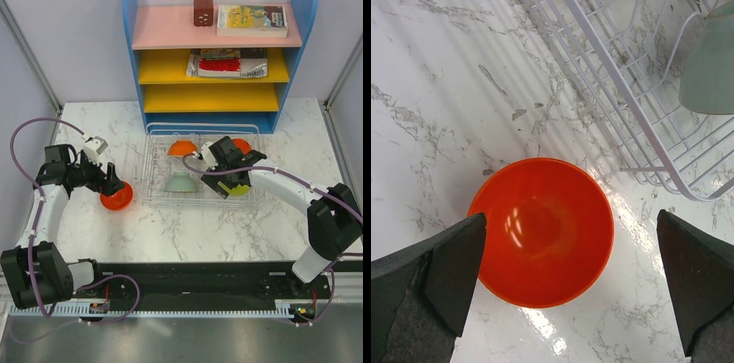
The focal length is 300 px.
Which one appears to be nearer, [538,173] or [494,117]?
[538,173]

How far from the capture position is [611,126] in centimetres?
29.8

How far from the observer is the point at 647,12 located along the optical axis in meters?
0.312

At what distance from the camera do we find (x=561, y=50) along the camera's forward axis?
29.4 centimetres

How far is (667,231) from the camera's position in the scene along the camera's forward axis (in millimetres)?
128

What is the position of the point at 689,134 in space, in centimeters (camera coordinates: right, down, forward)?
(14.8, -5.1, 31.2)

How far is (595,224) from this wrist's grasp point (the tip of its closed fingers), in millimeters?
99

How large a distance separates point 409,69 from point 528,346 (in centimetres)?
27.1

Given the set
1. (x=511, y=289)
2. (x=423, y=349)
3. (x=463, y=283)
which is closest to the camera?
(x=423, y=349)

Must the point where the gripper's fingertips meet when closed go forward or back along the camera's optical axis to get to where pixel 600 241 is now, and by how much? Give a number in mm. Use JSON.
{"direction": "forward", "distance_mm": 89}

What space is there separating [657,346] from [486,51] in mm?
336

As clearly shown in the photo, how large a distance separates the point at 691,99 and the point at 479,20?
0.206 meters

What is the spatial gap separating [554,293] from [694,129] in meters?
0.227

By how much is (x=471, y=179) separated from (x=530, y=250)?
83mm

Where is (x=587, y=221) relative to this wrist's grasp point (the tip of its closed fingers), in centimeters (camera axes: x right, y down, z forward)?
(2.0, 1.4, 10.0)

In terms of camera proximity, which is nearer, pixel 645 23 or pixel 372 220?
pixel 372 220

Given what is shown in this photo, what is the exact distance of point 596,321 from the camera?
283mm

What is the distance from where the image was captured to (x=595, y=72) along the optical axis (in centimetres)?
29.6

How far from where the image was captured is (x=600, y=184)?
11.49 inches

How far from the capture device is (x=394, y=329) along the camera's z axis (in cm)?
7.7

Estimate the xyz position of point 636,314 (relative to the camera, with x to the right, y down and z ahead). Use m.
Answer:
(0.084, 0.134, 0.290)

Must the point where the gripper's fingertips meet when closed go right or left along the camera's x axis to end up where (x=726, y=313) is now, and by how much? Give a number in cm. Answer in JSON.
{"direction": "right", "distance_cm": 3.9}

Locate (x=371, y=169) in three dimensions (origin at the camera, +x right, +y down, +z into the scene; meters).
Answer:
(-0.152, -0.011, 0.260)

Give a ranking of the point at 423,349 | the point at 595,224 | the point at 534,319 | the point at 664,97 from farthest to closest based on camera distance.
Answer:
1. the point at 664,97
2. the point at 534,319
3. the point at 595,224
4. the point at 423,349

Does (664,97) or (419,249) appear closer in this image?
(419,249)

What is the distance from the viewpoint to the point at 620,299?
11.35 inches

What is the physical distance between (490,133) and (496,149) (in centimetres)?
1.6
